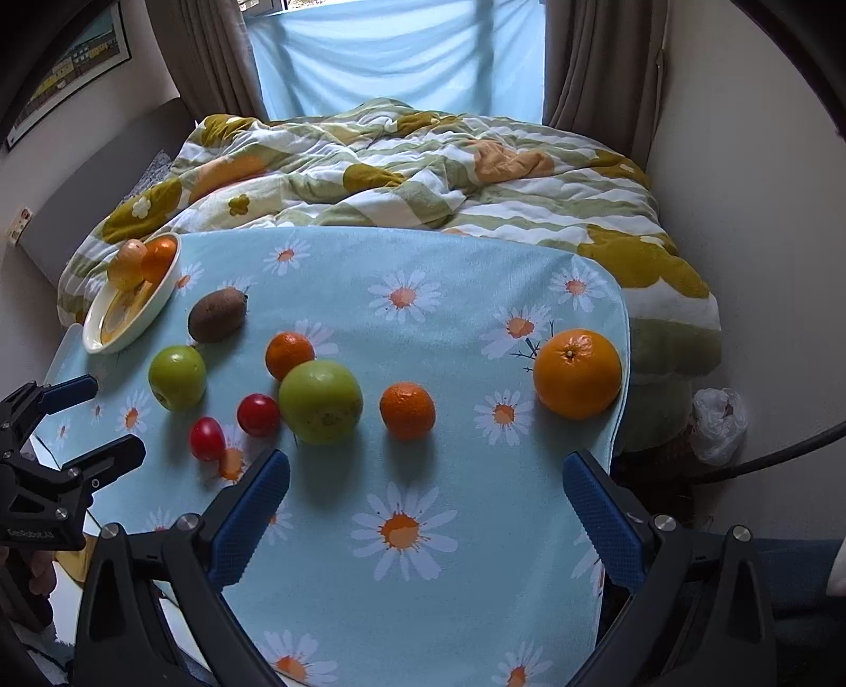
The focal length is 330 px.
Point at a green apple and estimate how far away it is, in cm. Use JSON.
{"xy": [321, 404], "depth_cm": 17.6}
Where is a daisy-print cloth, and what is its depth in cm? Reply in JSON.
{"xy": [442, 562], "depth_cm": 16.6}
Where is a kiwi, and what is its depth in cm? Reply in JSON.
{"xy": [218, 313], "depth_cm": 23.8}
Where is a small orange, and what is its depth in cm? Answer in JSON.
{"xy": [577, 365], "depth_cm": 17.3}
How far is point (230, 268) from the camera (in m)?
0.313
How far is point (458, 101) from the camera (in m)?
1.065
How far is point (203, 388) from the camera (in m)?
0.224
